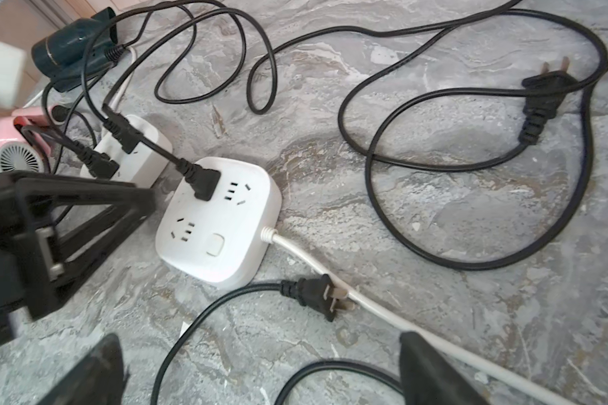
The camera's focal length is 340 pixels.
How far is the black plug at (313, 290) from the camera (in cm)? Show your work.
Real span: about 2.5 cm
Edges: (305, 306), (322, 275)
Span in the image = sqrt((322 - 305)^2 + (306 - 275)^2) = 35 px
Depth = focal length * real span / span in the image = 340 * 2.5 / 35 = 24.3 cm
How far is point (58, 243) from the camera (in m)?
0.194
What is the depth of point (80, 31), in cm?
57.5
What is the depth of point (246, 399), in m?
0.233
